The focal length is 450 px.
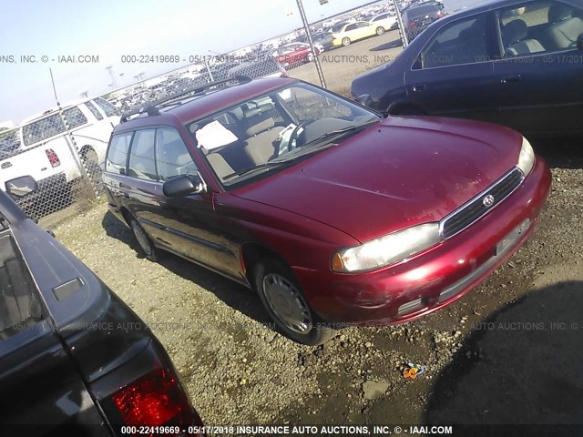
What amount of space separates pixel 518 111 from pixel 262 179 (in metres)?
2.84

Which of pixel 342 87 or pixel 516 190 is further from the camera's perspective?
pixel 342 87

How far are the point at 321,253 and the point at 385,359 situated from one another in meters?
0.89

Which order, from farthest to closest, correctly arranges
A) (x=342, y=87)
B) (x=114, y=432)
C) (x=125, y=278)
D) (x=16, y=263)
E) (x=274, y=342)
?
(x=342, y=87) → (x=125, y=278) → (x=274, y=342) → (x=16, y=263) → (x=114, y=432)

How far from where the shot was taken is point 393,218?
2.42 meters

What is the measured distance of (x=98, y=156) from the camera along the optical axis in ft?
32.6

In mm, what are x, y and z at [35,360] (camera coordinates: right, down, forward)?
(-717, 397, 1265)

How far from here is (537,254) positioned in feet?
11.0

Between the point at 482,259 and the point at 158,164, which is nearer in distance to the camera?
the point at 482,259

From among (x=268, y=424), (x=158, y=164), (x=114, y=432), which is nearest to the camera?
(x=114, y=432)

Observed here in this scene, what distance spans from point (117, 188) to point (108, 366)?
13.3 feet

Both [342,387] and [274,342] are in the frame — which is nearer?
[342,387]

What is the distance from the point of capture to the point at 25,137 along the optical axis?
943cm

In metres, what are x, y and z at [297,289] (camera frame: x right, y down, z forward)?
(0.04, 0.44, 2.80)

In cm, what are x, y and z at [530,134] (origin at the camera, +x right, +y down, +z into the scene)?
(235, -83, 443)

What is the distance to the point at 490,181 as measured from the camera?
8.85ft

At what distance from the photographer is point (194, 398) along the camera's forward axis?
3.04 m

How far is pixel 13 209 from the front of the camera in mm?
2844

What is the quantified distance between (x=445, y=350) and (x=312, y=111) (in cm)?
237

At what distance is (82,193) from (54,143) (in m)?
1.16

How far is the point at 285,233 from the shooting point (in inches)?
104

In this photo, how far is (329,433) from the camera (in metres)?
2.43

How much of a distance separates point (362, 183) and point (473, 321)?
1159 mm
